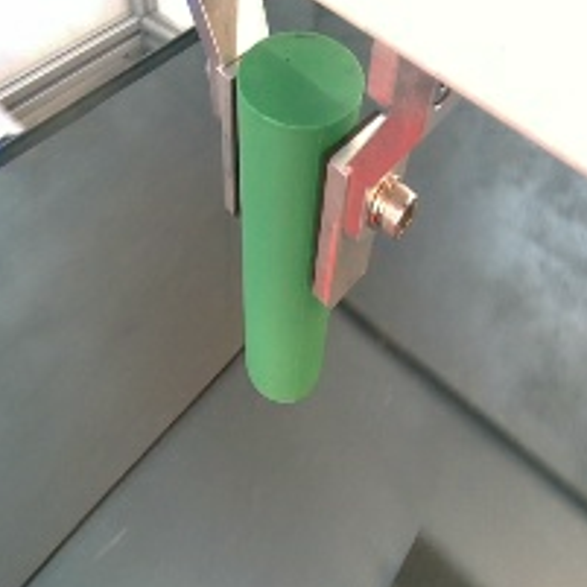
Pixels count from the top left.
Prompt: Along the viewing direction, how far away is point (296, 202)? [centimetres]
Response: It's 13.6 centimetres away.

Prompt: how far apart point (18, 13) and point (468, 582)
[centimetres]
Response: roughly 90.9 centimetres

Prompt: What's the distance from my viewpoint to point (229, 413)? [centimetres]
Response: It's roughly 42.2 centimetres from the lens.

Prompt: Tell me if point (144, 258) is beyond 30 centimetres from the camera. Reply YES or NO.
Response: YES

